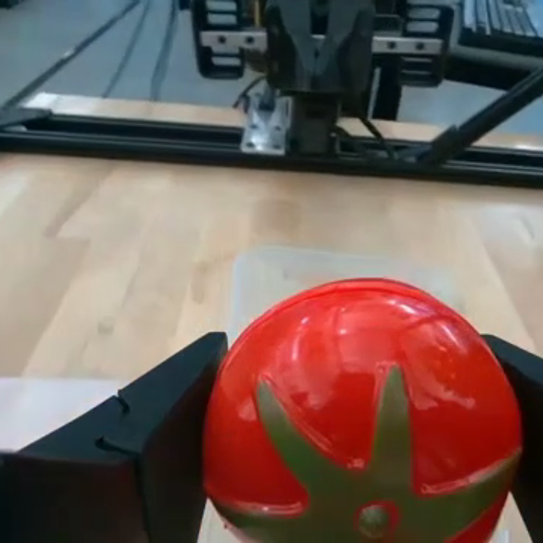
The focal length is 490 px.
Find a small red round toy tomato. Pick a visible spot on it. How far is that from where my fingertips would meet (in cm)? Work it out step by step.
Where the fingertips would meet: pixel (359, 361), depth ≈ 11.0 cm
Small red round toy tomato: pixel (362, 432), depth ≈ 6.6 cm
Ahead = object depth − fingertip depth = 6.6 − 11.0 = -4.4 cm
Right of the fingertips ≈ -0.4 cm
Down from the fingertips ≈ 0.2 cm
Distance = √(ahead² + right² + down²) = √((-4.4)² + (-0.4)² + 0.2²) = 4.4 cm
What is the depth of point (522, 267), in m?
0.466
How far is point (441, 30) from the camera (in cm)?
34.0
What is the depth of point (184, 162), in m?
0.557
